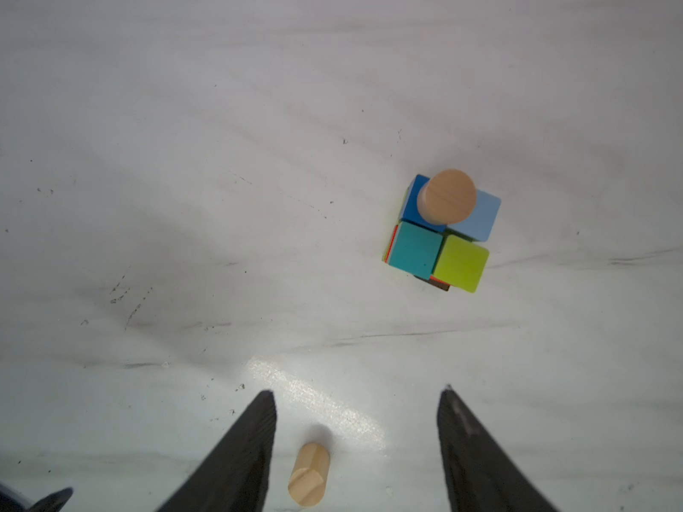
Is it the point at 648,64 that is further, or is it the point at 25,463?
the point at 25,463

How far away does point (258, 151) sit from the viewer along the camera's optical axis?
0.264 metres

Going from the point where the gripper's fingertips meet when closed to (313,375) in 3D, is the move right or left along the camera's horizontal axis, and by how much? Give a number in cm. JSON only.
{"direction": "left", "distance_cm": 2.9}

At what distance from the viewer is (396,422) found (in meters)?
0.262

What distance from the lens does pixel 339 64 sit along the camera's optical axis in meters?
0.253

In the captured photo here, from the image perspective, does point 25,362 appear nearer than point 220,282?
No

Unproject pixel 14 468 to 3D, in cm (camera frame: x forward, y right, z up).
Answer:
(30.3, -31.5, -19.2)

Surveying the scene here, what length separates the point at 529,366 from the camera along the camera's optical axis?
0.247 metres

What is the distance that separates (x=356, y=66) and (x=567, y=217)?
0.736 ft

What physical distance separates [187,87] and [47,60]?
0.144 meters

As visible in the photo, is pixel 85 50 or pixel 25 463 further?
pixel 25 463

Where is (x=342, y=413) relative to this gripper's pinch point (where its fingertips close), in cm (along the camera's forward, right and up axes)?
(17.0, -0.2, -8.7)

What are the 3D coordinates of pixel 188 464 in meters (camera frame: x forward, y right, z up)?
(0.284, -0.141, -0.182)

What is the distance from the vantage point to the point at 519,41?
0.771 feet

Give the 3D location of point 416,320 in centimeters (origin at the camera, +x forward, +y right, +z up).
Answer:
(25.6, 6.7, -5.3)

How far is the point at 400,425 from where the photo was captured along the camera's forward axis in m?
0.262

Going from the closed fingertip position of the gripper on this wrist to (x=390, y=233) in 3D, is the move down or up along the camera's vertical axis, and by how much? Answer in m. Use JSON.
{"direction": "up", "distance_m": 0.065}

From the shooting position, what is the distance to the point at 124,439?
0.290m

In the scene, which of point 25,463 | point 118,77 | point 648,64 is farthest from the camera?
point 25,463

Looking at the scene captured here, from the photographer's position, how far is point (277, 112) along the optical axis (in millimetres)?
261

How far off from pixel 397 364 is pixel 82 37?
414mm

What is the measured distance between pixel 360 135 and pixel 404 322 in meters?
0.162

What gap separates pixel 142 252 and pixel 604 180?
0.420 m

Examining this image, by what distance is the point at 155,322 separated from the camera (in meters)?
0.282

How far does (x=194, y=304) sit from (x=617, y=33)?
17.23 inches

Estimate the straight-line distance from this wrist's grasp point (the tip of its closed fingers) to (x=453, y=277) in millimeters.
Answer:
124

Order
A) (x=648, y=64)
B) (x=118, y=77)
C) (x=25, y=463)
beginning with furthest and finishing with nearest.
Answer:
(x=25, y=463) → (x=118, y=77) → (x=648, y=64)
